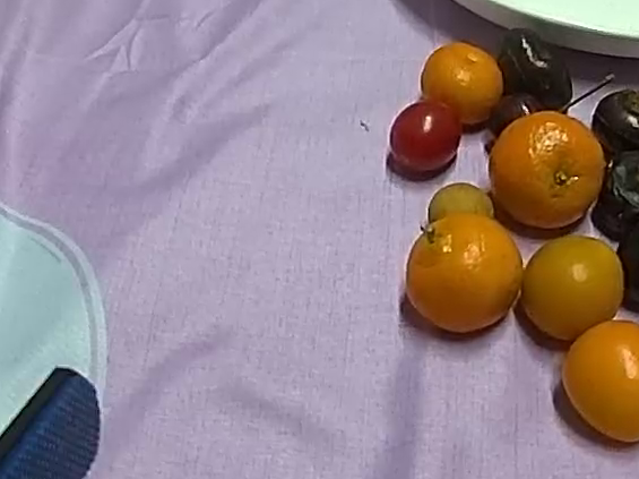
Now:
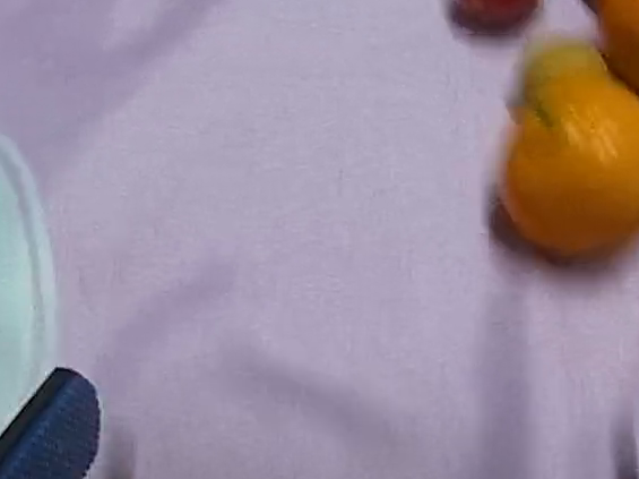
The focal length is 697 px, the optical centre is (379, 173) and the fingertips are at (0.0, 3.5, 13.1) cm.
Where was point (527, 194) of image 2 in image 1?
[419, 290]
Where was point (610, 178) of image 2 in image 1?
[472, 280]
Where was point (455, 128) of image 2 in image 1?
[387, 243]
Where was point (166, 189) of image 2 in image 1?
[185, 277]
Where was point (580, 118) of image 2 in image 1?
[454, 241]
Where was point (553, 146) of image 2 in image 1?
[435, 259]
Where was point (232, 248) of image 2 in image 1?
[230, 318]
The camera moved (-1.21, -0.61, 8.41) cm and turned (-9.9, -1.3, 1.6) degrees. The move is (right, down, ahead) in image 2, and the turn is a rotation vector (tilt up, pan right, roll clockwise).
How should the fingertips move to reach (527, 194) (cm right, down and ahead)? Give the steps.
Same point in image 1: (419, 290)
Lens distortion: small
Corrected for the turn = (419, 290) rotated by (9.9, 1.3, -1.6) degrees = (436, 167)
Disparity in x = 436 - 527 = -91 px
Pixels from centre = 436 - 379 = 57 px
Depth = (focal length * move right - pixels from centre * move ahead) / disparity = (697 * (-1.21) - 57 * 8.41) / (-91) = (-843.37 - 479.37) / (-91) = -1322.74 / (-91) = 14.5 cm
Right of the camera = (x - centre x) * depth / focal length = (527 - 379) * 14.5 / 697 = 3.1 cm
Down from the camera = (y - centre y) * depth / focal length = (194 - 173) * 14.5 / 697 = 0.4 cm
Offset = (right, down, depth) - fingertips = (3.1, 0.4, 14.5) - (0.0, 3.5, 13.1) = (3.1, -3.1, 1.4) cm
Between the fingers? no
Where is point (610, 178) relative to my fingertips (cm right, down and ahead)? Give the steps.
Same point in image 1: (472, 280)
Lens distortion: small
Corrected for the turn = (472, 280) rotated by (9.9, 1.3, -1.6) degrees = (488, 156)
Disparity in x = 488 - 610 = -122 px
Pixels from centre = 488 - 379 = 109 px
Depth = (focal length * move right - pixels from centre * move ahead) / disparity = (697 * (-1.21) - 109 * 8.41) / (-122) = (-843.37 - 916.69) / (-122) = -1760.06 / (-122) = 14.4 cm
Right of the camera: about 5.0 cm
Down from the camera: about 0.1 cm
Offset = (right, down, depth) - fingertips = (5.0, 0.1, 14.4) - (0.0, 3.5, 13.1) = (5.0, -3.4, 1.3) cm
Between the fingers? no
